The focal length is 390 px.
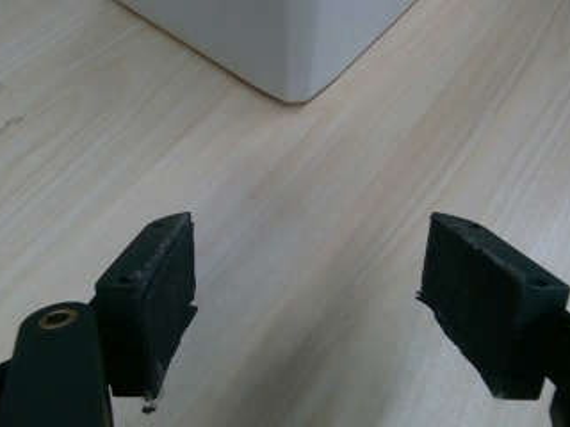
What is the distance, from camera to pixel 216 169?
0.176 meters

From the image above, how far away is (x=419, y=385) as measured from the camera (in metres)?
0.139

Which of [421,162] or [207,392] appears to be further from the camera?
[421,162]

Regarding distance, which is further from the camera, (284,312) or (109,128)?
(109,128)

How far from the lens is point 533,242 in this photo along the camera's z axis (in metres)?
0.161

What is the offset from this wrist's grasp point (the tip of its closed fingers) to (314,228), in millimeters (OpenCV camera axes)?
(5, -1, 50)

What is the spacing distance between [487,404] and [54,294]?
169 mm

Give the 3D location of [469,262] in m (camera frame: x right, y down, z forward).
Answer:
(0.040, 0.011, 0.084)

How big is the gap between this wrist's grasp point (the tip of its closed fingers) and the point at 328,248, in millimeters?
48

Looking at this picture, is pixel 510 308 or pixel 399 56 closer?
pixel 510 308

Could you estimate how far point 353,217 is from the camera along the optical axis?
16.6 cm

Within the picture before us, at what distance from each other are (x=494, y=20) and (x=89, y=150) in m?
0.224

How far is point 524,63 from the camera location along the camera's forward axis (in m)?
0.202

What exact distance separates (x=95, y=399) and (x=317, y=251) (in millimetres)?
117

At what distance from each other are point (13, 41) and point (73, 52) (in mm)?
38

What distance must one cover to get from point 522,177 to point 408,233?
61 mm

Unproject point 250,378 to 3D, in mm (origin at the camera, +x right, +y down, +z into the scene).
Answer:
(-13, 60, 140)

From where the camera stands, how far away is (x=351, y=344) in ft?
0.475

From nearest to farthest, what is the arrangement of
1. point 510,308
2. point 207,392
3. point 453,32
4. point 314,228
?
point 510,308
point 207,392
point 314,228
point 453,32

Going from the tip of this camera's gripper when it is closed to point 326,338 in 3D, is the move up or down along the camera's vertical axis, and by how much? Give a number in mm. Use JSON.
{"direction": "down", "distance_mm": 40}

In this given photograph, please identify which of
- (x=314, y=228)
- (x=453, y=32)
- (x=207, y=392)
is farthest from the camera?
(x=453, y=32)

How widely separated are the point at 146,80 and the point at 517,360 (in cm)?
19.6

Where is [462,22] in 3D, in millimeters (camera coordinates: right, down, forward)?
(97, -105, 214)

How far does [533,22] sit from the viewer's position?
21.4 cm

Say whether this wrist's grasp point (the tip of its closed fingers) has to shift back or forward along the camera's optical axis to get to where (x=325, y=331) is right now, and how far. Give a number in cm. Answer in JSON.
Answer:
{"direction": "forward", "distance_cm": 3.3}

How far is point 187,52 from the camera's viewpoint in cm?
20.6

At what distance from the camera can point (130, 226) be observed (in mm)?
165
